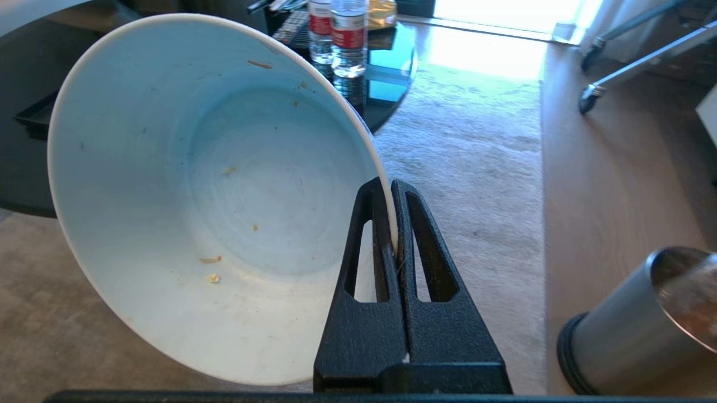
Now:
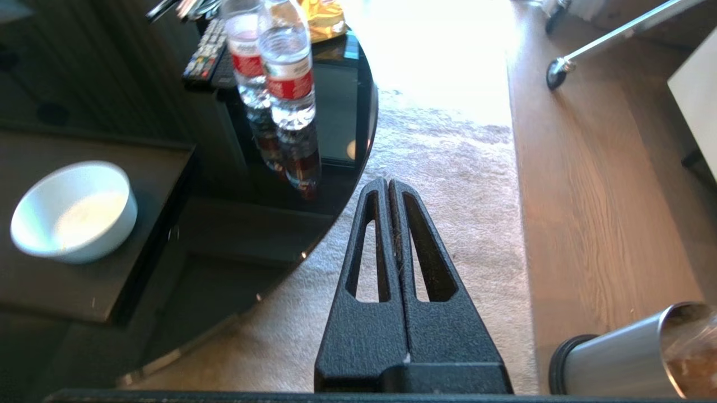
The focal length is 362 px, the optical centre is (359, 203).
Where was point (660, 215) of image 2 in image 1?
[685, 224]
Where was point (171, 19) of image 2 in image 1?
[264, 12]
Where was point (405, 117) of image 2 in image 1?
[443, 124]
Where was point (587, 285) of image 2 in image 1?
[604, 273]
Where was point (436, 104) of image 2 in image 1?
[471, 117]
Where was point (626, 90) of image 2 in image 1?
[658, 120]
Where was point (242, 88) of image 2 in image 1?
[313, 46]
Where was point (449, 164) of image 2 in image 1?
[479, 162]
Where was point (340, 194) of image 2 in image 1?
[377, 115]
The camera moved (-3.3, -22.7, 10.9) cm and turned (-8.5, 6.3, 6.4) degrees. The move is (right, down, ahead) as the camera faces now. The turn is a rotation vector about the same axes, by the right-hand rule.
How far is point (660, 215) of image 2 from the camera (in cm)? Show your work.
In image 1: (685, 224)
Lens distortion: small
With the camera's turn undone = (685, 224) rotated by (8.5, -6.3, -6.4) degrees = (619, 139)
Shift in y = 139 − 215 = -76 px
Pixels from centre = 139 − 203 = -64 px
Depth = (focal length × move down − pixels from centre × move ahead) ÷ shift = (362 × (-22.7) − (-64) × 10.9) ÷ (-76) = (-8217.4 − (-697.6)) ÷ (-76) = -7519.8 ÷ (-76) = 98.9 cm
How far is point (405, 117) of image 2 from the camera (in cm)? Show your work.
In image 1: (443, 124)
Lens distortion: small
With the camera's turn undone = (443, 124) rotated by (8.5, -6.3, -6.4) degrees = (392, 60)
Shift in y = 60 − 117 = -57 px
Pixels from centre = 60 − 203 = -143 px
Depth = (focal length × move down − pixels from centre × move ahead) ÷ shift = (362 × (-22.7) − (-143) × 10.9) ÷ (-57) = (-8217.4 − (-1558.7)) ÷ (-57) = -6658.7 ÷ (-57) = 116.8 cm
